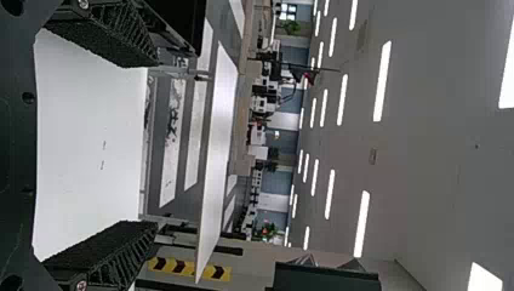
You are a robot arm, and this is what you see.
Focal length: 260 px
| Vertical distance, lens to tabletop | 11 inches. |
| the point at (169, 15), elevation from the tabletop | 3 inches. |
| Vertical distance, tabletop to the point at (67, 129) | 0 inches. |
